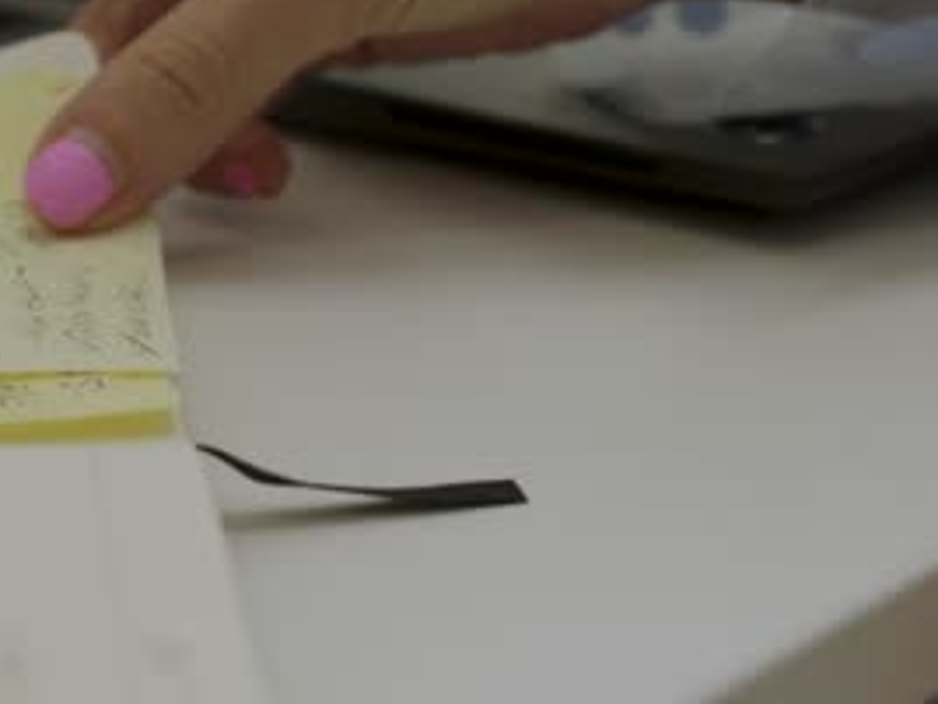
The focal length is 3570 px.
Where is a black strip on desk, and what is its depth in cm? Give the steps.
Pixel: (386, 492)
Endpoints: (201, 450), (526, 502)
Span in pixels = √((526 − 201)² + (502 − 450)²) = 329 px
Real span ≈ 4.0 cm
Distance from the camera = focal length × real span / span in pixels = 3570 × 4.0 / 329 = 43.4 cm
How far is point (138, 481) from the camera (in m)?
0.423
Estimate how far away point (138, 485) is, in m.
0.422
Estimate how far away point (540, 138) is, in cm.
54.4
